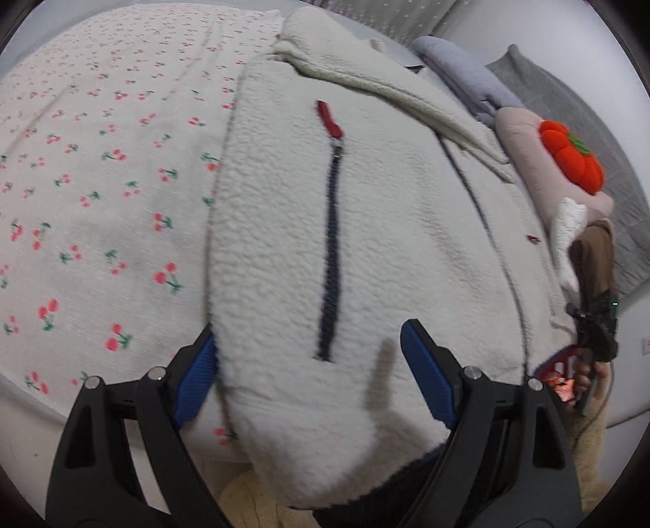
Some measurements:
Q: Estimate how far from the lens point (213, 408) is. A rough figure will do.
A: 10 centimetres
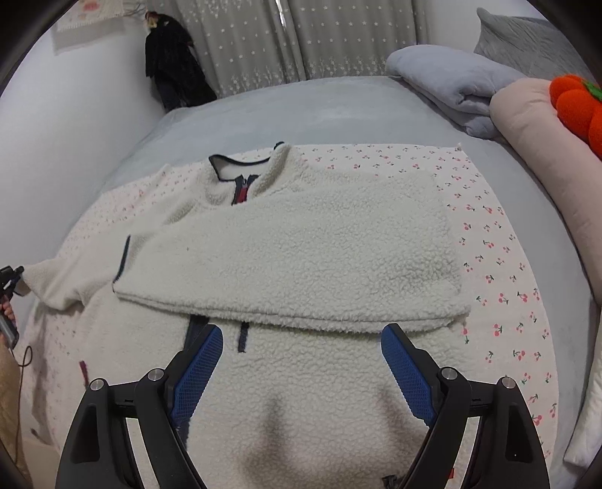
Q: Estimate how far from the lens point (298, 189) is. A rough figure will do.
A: 32 centimetres
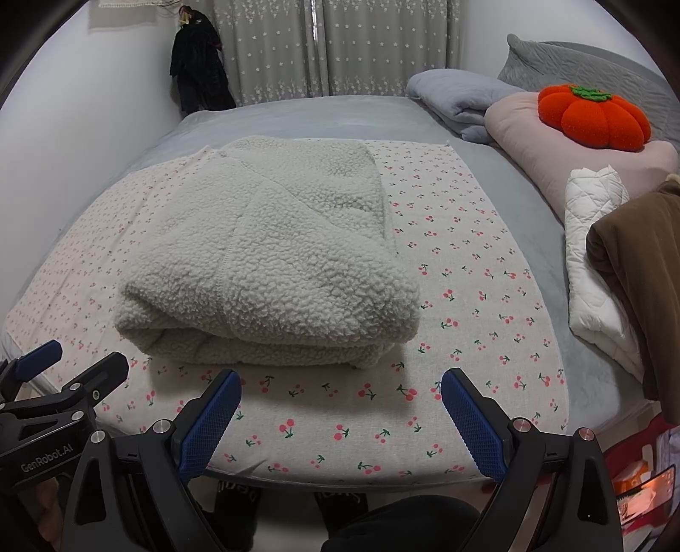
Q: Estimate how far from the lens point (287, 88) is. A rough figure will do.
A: 170 centimetres
